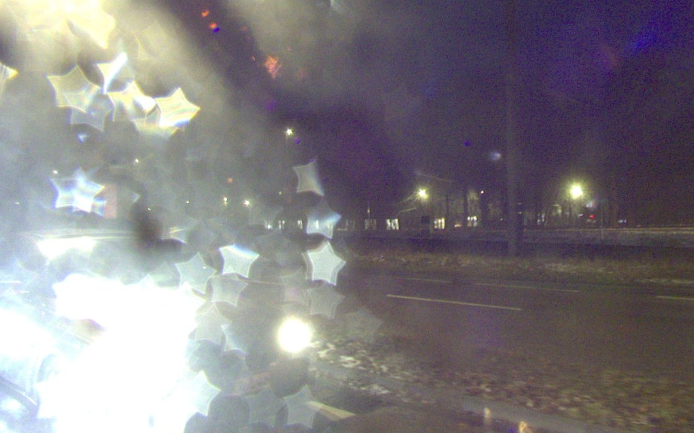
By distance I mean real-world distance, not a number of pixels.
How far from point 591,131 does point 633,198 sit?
6688 millimetres

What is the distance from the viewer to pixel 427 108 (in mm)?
65264

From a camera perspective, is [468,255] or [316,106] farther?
[316,106]

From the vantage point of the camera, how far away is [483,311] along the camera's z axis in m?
9.37

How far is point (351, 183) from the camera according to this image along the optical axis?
69.2 m

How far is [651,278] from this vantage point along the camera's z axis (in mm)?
12293

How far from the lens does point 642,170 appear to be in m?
46.4

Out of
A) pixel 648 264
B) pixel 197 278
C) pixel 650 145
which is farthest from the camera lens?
pixel 650 145

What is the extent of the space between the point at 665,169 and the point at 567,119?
361 inches

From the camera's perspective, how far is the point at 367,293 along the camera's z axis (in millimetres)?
11853

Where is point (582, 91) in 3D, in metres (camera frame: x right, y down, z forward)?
(21.33, -10.95, 50.97)

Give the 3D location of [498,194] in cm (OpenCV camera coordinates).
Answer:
(1374, -195, 5124)

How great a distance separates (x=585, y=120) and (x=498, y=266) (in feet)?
121

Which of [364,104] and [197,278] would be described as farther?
[364,104]

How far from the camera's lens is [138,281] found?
5.62 meters

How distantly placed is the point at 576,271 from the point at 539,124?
40532 mm

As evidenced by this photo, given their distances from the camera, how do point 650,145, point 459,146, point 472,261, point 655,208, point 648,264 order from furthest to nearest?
point 459,146 > point 655,208 > point 650,145 > point 472,261 > point 648,264

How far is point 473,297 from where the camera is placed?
11058 mm

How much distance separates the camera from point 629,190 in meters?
49.6

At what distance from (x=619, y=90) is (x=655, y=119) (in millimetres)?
4000

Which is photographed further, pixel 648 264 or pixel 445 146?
pixel 445 146

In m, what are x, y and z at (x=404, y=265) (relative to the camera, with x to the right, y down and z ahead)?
(1.68, 1.38, 16.42)

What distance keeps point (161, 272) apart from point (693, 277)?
11370 millimetres
